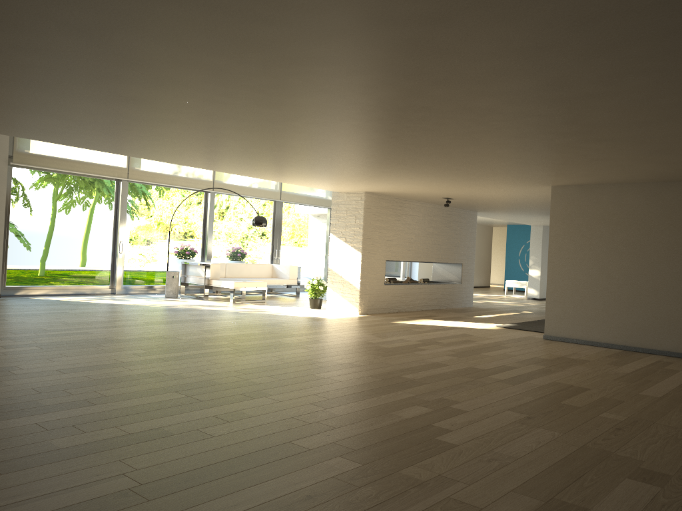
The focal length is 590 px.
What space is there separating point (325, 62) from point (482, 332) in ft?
18.3

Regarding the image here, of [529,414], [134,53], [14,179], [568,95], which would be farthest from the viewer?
[14,179]

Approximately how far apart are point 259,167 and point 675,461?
17.7 feet

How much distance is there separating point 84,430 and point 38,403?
0.64m

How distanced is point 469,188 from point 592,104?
462 centimetres

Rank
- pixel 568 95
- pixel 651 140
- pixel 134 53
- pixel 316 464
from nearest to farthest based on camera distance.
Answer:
pixel 316 464 < pixel 134 53 < pixel 568 95 < pixel 651 140

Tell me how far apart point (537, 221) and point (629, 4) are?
39.9 ft

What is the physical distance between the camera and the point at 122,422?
3.12 m

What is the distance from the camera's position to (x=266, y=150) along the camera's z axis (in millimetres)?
5923

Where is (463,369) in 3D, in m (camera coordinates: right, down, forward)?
(1.06, 1.06, 5.14)

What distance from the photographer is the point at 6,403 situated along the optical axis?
337cm

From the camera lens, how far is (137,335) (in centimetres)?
613

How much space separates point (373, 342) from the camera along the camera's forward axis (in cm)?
643

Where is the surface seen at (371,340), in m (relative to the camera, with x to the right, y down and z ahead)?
(0.34, 1.04, 6.57)

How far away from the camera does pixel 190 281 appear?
11.0 m

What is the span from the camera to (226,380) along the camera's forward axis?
4.23 meters

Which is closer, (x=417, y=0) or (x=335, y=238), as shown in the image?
(x=417, y=0)

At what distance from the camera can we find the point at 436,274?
1213 cm

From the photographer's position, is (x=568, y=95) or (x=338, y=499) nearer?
(x=338, y=499)

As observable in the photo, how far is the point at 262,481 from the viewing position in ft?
7.98

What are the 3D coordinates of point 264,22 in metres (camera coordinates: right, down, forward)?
(-0.34, -0.99, 2.60)

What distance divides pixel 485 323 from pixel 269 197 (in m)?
6.10

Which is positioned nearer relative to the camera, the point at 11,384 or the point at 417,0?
the point at 417,0
